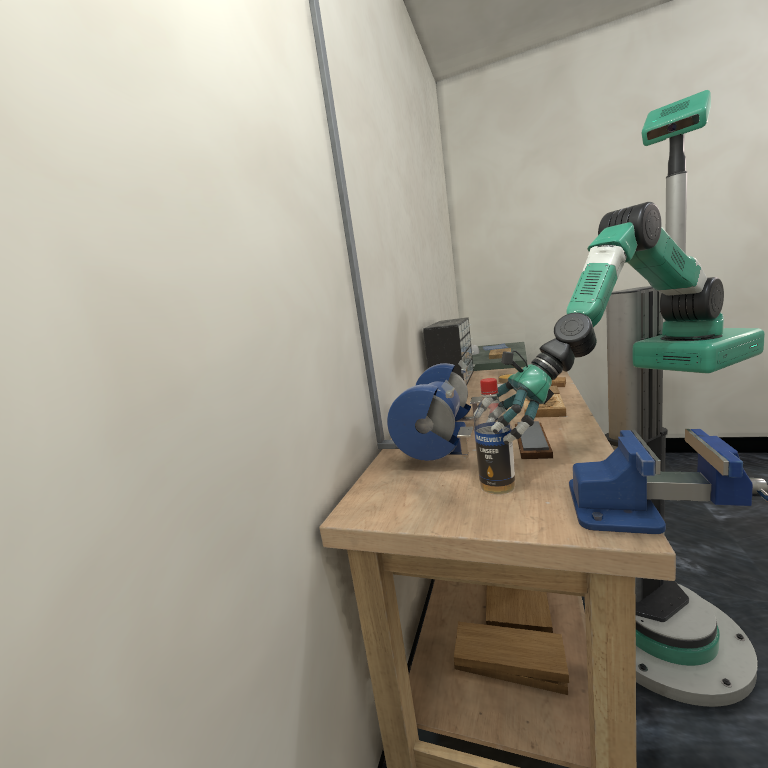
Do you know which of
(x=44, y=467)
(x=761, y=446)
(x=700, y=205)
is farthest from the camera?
(x=761, y=446)

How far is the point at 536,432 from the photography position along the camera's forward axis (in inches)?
41.13

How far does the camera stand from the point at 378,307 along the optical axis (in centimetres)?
124.7

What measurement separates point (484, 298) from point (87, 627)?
2.82 meters

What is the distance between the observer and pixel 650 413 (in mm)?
1231

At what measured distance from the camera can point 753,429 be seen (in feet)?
8.20

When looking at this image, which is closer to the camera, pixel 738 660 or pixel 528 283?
pixel 738 660

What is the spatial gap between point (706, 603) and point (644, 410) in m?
0.75

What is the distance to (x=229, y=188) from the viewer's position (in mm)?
619

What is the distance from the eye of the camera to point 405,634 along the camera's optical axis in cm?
129.0

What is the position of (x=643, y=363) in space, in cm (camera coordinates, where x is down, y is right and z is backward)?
(-6.1, 76.8, -111.5)

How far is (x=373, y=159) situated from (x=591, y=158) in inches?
75.15

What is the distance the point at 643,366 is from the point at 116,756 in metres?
1.35

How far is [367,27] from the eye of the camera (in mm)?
1325

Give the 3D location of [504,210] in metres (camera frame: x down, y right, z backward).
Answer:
(-1.225, 0.851, -2.660)

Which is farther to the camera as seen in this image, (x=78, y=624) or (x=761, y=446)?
(x=761, y=446)

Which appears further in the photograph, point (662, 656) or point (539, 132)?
point (539, 132)

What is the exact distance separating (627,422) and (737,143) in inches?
87.05

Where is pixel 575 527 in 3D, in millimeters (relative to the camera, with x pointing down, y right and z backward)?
(254, 338, -665)

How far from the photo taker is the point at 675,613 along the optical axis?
4.237 ft

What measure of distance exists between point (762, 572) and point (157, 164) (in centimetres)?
242.2

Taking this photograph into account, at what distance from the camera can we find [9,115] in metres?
0.35

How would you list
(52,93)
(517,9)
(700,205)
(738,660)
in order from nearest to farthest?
(52,93) → (738,660) → (517,9) → (700,205)
